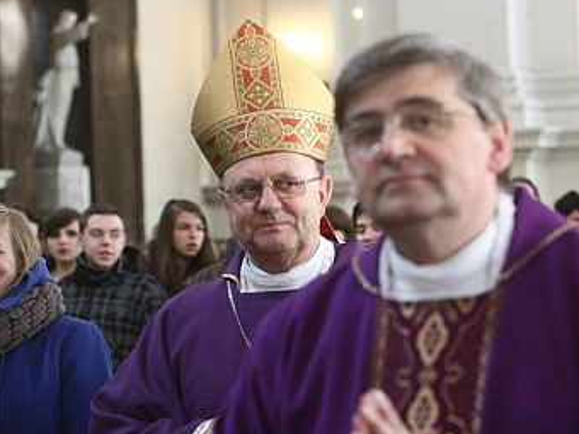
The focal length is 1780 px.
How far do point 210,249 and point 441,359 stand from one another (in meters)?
5.52

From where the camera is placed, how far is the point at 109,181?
48.3ft

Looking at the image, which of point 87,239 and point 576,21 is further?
point 576,21

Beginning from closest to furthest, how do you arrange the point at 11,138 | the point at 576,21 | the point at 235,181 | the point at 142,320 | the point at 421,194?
the point at 421,194 < the point at 235,181 < the point at 142,320 < the point at 576,21 < the point at 11,138

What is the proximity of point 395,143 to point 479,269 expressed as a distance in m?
0.25

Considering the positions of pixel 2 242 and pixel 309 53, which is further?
pixel 309 53

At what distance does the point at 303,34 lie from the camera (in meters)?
14.9

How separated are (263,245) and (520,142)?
7.05m

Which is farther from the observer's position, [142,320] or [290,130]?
[142,320]

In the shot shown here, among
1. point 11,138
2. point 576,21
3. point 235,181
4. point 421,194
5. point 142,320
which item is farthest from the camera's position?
point 11,138

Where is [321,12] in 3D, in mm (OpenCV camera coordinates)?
(260, -1685, 14756)

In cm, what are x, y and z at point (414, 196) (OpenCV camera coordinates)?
(18, -3, 256)

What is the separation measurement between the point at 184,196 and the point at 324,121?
35.9 feet

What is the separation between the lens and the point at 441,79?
263cm

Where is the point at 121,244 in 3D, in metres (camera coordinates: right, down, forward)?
(-0.67, 0.11, 7.09)

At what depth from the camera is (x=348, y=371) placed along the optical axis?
9.09 ft

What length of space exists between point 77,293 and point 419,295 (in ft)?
14.5

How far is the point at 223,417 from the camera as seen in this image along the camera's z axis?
2944 mm

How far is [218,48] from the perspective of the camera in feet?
51.5

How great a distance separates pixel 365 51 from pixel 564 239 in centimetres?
41

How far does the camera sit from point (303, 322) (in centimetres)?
288

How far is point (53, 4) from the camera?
14600mm

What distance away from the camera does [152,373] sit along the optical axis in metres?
3.89
